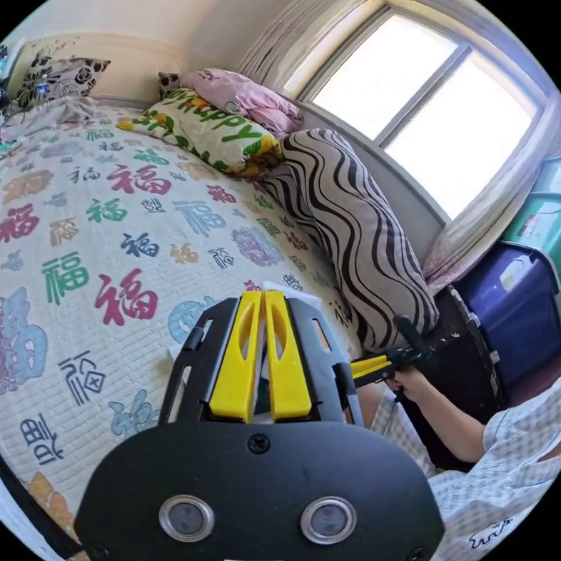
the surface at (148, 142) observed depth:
0.679 m
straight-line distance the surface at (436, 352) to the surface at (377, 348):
0.205 m
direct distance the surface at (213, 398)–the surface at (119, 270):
0.383 m
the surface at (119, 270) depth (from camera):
0.308 m
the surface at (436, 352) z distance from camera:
0.499 m
